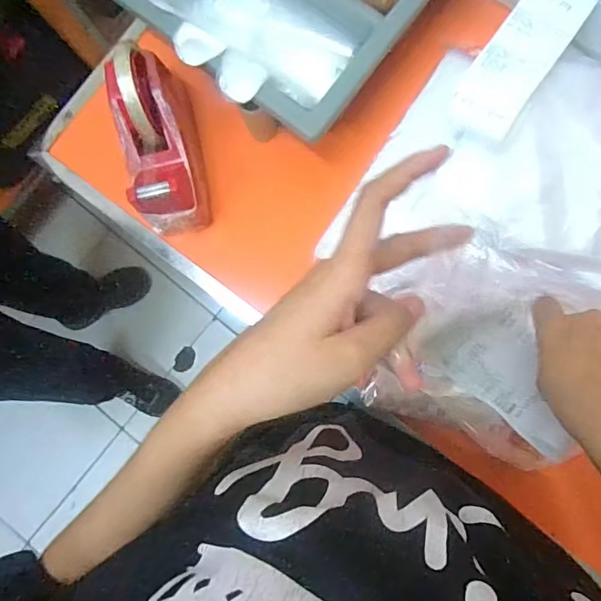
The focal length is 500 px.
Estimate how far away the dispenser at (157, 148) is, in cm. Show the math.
Endpoints: (128, 41), (167, 232)
Actual size ≈ 19.4 cm
Apparent size = √((167 − 128)² + (232 − 41)²) = 195 px
Distance from the camera = focal length × actual size / apparent size = 500 × 19.4 / 195 = 49.7 cm
